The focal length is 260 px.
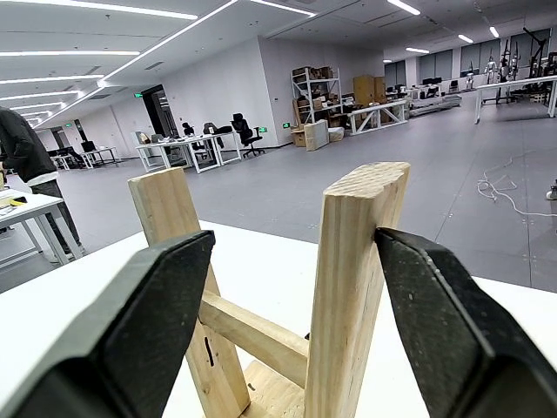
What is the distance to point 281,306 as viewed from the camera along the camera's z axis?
39.0cm

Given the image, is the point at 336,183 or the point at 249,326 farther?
the point at 249,326

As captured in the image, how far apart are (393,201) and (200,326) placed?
0.15 metres

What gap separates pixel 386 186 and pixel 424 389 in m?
0.07

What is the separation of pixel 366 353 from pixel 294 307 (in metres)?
0.24

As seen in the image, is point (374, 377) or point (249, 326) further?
point (374, 377)

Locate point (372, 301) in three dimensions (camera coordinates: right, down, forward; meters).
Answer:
(0.042, 0.040, 0.131)

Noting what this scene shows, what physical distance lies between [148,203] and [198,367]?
0.13 meters

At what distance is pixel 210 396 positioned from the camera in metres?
0.21

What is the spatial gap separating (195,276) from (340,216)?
53 millimetres

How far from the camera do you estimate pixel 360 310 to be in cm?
11.1

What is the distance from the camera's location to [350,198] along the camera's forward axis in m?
0.09

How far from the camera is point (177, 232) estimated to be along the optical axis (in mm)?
163

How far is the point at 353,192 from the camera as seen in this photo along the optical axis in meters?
0.09

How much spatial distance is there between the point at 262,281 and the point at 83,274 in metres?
0.46

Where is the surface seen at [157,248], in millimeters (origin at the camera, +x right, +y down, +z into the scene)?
(-38, 8, 76)

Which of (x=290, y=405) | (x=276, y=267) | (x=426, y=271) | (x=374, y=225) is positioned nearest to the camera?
(x=426, y=271)

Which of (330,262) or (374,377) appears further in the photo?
(374,377)

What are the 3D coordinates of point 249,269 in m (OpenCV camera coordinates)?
(-0.073, 0.091, 0.499)

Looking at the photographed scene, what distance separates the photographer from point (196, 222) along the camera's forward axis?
172 millimetres

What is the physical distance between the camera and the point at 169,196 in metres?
0.16

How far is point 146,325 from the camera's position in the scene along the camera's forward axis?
0.204 ft

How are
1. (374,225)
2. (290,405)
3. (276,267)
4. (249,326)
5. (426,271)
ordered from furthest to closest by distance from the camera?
(276,267) > (290,405) > (249,326) > (374,225) > (426,271)
